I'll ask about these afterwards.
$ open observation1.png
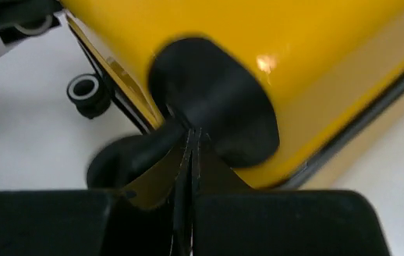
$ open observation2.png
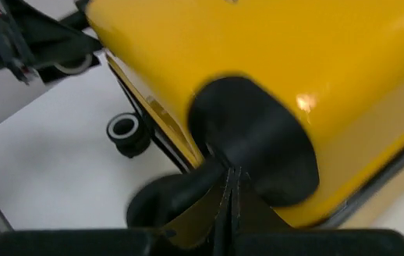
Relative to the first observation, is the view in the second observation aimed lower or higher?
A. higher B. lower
A.

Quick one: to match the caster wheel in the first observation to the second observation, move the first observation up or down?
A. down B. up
A.

